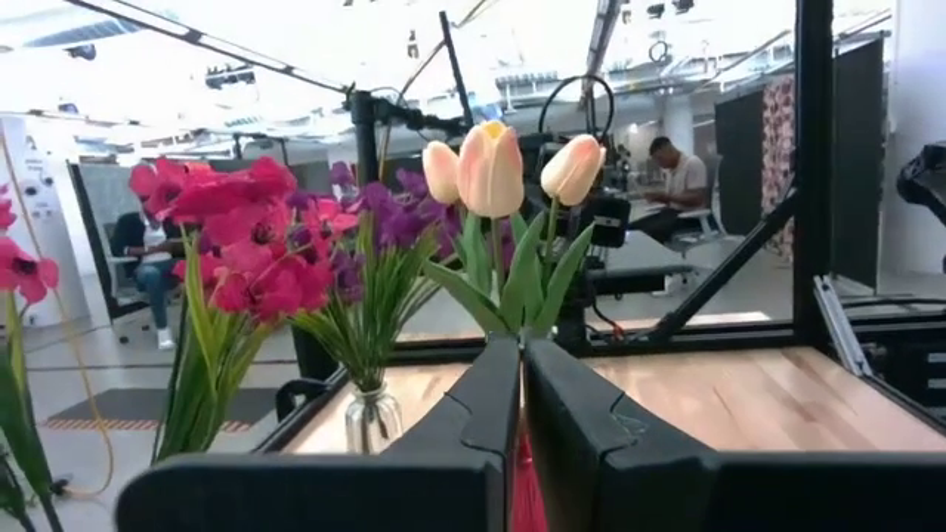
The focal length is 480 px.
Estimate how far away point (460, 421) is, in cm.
6.6
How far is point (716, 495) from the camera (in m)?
0.036
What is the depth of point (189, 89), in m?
4.369
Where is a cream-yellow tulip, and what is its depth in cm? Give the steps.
Location: (569, 172)
Opposite edges: (550, 196), (600, 146)
Size in the image = √((600 - 550)² + (196 - 146)²) = 71 px
Physical size ≈ 4.4 cm
Depth = focal length × physical size / size in the image = 480 × 4.4 / 71 = 29.7 cm
